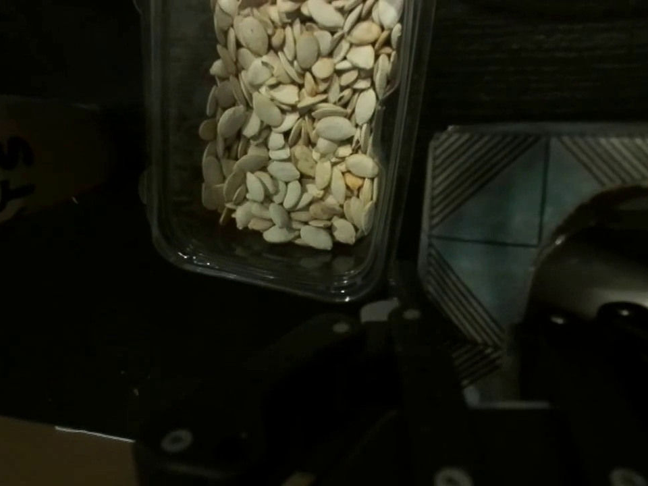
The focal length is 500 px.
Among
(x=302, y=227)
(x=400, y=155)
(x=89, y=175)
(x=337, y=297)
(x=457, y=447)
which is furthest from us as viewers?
(x=89, y=175)

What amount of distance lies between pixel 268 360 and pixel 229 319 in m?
0.26

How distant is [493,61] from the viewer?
0.883 ft

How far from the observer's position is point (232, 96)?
10.88 inches

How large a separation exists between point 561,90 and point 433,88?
6.7 centimetres

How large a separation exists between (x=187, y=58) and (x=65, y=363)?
29.0cm

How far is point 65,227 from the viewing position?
1.236ft

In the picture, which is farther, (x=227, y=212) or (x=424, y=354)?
(x=227, y=212)

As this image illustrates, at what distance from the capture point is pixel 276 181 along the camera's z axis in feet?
0.94

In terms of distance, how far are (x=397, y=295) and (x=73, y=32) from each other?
0.31 metres

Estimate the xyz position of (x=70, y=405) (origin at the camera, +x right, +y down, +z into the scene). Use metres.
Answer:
(-0.218, 0.140, 0.426)

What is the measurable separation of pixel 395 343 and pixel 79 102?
314 mm

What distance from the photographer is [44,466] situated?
1.335 ft

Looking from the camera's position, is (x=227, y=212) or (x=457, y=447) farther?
(x=227, y=212)

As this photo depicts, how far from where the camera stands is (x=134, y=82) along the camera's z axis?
0.33m

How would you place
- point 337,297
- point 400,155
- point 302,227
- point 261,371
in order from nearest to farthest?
point 261,371, point 400,155, point 337,297, point 302,227

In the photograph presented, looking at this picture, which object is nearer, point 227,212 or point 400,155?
point 400,155

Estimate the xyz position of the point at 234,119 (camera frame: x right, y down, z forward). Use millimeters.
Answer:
(-50, -68, 275)

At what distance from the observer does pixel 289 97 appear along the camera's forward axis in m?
0.27

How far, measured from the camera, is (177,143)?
0.27 meters

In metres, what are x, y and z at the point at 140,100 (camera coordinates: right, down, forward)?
(-0.122, -0.095, 0.329)

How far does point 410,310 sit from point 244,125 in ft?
0.60

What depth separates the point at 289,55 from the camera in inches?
10.28
